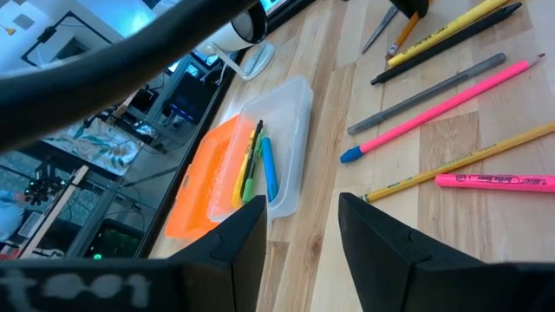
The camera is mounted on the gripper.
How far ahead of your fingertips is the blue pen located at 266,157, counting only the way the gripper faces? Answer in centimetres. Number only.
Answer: 26.8
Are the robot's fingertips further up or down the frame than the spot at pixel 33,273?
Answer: up
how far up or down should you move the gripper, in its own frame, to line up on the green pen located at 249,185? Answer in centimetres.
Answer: down by 11.0
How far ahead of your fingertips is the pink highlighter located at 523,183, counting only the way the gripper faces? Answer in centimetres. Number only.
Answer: 6.3
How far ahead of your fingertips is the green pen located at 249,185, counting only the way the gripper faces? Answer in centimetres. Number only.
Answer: 25.4
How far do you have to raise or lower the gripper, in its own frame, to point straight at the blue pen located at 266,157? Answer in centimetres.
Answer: down by 7.4
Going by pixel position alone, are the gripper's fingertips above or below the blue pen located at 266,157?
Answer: below
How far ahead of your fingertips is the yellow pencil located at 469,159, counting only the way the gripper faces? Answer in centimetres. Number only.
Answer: 10.2
